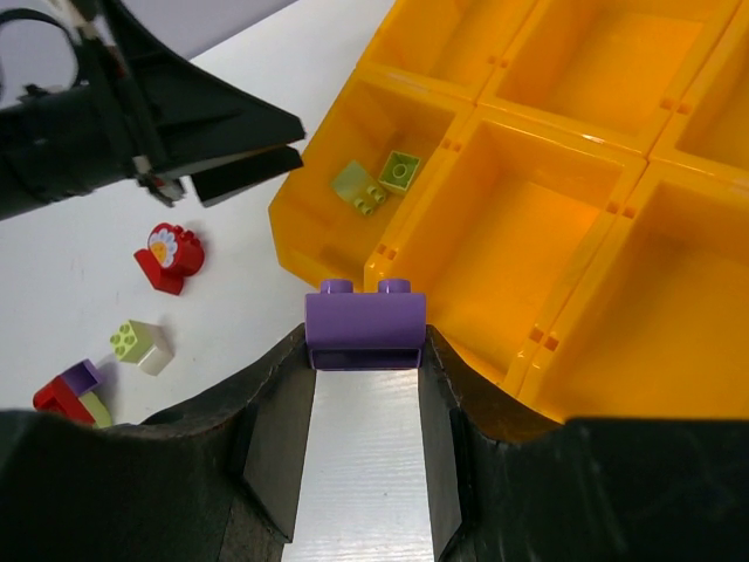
[request] How long is it, the purple lego at pixel 357,330?
[reply] It comes to about 32 mm.
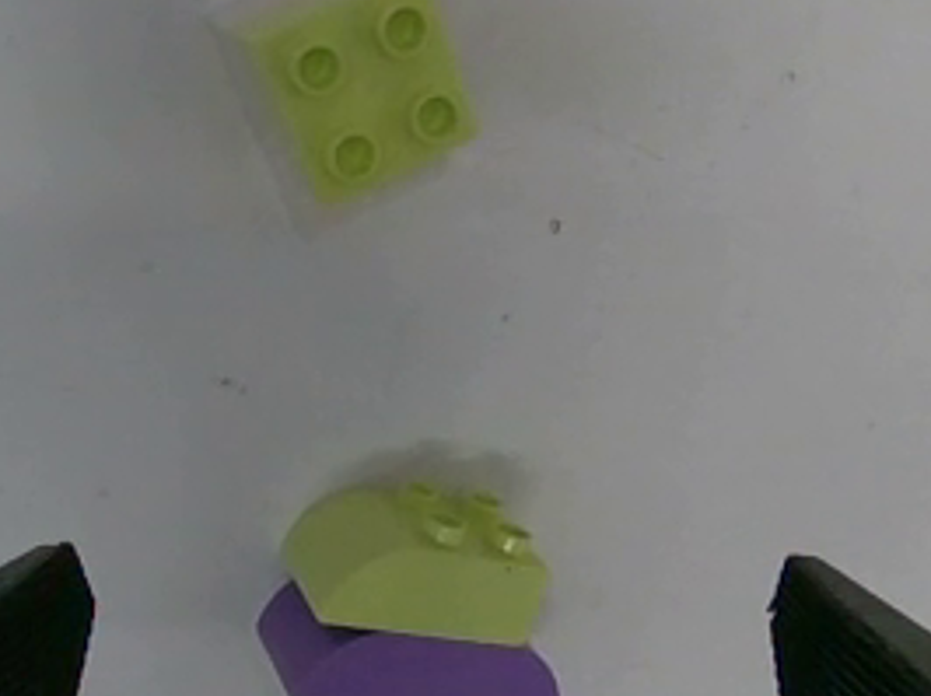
[request] How long is it, the yellow-green lego at pixel 418,557?
[reply] It comes to about 57 mm.
